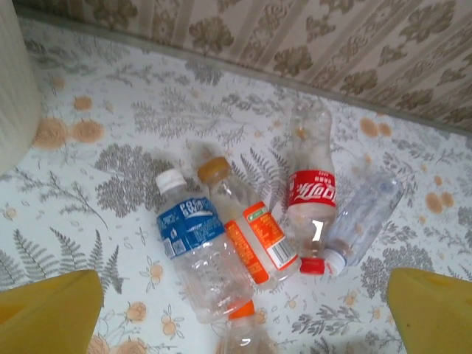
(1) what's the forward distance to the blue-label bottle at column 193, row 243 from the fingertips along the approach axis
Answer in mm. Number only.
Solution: 156
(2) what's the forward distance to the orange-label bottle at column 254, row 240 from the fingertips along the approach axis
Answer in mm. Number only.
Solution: 179
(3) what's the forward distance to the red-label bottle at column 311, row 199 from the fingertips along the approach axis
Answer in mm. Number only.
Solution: 238
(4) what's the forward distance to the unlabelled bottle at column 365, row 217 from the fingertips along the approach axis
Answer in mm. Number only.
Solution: 303
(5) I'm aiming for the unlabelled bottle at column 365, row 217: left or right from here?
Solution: right
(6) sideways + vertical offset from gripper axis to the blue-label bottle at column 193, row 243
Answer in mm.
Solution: left by 47 / down by 110
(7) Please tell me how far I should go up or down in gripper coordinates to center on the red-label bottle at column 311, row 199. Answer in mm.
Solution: down by 107
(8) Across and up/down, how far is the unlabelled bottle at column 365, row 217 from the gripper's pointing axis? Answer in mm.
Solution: right by 194 / down by 178
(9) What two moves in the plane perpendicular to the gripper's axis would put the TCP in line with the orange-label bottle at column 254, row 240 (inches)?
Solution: right by 0.6 / down by 4.9
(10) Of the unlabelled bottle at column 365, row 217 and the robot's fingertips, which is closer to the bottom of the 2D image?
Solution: the robot's fingertips
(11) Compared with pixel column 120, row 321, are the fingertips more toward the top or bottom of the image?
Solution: top
